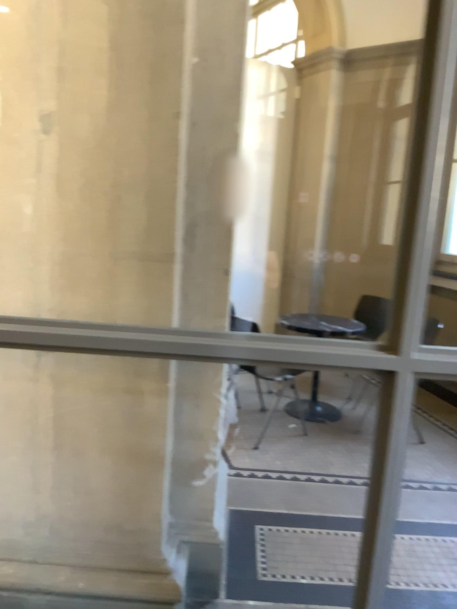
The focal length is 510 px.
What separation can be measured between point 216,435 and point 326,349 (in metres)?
0.82

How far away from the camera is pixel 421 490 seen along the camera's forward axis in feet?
9.53

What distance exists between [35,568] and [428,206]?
175 centimetres

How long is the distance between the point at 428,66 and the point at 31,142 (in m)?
1.17

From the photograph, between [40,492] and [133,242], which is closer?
[133,242]

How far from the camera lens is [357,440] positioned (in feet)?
11.5

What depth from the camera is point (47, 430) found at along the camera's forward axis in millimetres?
1776

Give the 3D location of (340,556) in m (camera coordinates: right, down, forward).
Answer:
(0.49, 1.13, 2.28)

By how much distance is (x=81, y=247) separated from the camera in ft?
5.47

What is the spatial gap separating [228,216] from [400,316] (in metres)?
0.80

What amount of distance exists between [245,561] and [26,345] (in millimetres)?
1491

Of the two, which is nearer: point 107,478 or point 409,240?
point 409,240

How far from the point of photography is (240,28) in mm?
1714

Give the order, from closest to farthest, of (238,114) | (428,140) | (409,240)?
(428,140)
(409,240)
(238,114)

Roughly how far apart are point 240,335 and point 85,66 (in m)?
0.97

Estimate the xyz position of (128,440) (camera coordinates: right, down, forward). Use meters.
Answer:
(-0.35, 0.48, 1.78)

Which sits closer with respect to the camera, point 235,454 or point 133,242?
point 133,242

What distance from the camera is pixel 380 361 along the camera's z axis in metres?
1.27

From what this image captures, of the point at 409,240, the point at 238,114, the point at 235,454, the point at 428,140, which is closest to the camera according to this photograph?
the point at 428,140

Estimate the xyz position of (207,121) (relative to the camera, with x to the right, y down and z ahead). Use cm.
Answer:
(-8, -63, 177)

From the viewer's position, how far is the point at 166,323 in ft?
5.59

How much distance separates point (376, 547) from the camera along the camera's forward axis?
4.44 ft

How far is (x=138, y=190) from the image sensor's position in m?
1.64
